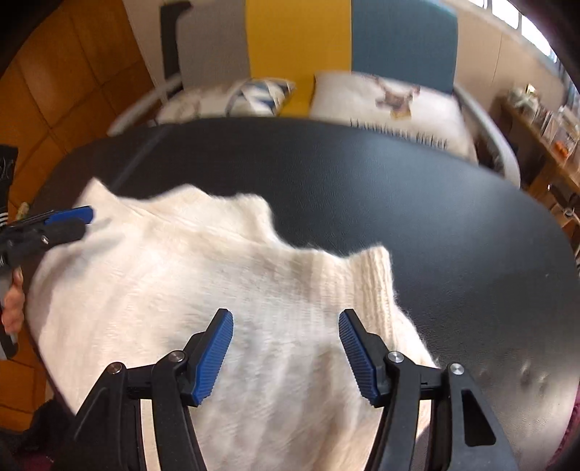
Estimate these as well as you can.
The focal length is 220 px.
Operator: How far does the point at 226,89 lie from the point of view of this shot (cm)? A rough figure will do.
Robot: 58 cm.
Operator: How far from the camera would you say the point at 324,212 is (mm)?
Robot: 211 mm.
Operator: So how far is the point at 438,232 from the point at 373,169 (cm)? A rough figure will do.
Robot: 10 cm.
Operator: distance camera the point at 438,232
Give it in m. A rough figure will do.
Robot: 0.19 m.
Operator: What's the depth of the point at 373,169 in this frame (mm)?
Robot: 237 mm.
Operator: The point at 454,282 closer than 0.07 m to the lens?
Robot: Nope.
